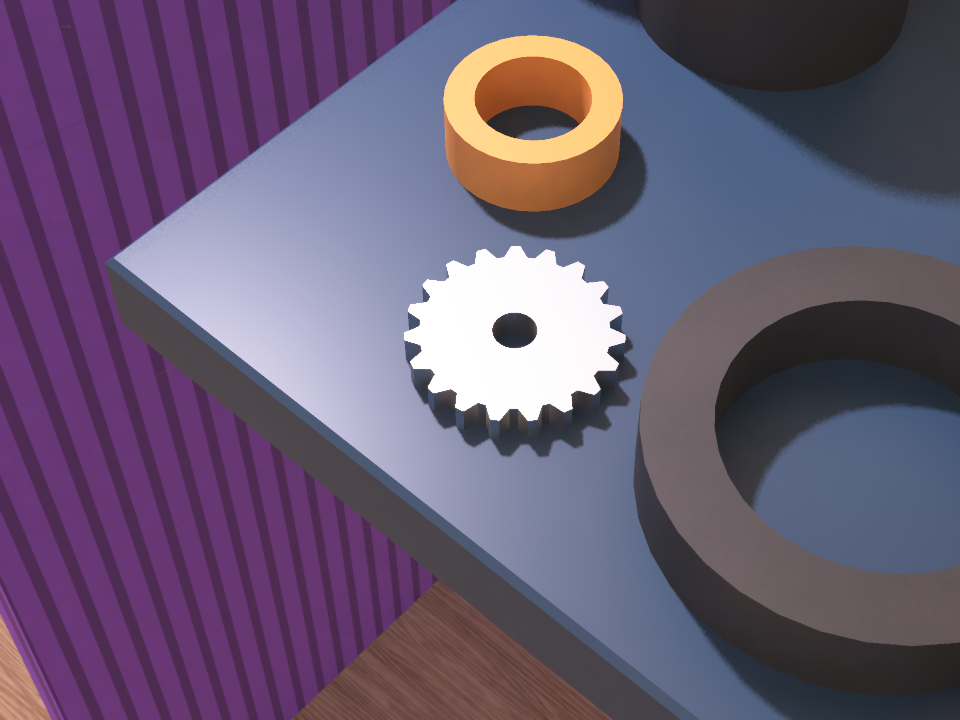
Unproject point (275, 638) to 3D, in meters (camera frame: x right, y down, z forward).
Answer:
(-0.127, 0.173, 1.087)

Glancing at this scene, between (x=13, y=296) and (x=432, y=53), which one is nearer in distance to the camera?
(x=432, y=53)

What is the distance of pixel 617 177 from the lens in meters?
0.482

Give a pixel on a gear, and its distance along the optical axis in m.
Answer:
(514, 376), 0.432 m

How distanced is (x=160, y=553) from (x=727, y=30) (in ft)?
1.738

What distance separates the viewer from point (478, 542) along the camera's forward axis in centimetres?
41.3

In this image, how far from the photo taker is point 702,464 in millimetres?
397

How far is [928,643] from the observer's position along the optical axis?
1.212 ft

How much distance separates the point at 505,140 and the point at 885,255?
4.10 inches

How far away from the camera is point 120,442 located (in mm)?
832

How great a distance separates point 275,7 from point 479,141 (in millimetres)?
301

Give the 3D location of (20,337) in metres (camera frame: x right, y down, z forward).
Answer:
(-0.192, -0.009, 0.731)

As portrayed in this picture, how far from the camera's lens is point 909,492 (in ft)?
1.378

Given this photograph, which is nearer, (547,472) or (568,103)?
(547,472)

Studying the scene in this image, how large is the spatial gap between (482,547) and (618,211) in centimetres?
11.1

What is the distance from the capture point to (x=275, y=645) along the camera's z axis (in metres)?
1.093

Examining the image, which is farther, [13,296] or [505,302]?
[13,296]

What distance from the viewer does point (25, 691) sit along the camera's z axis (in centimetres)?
119.2
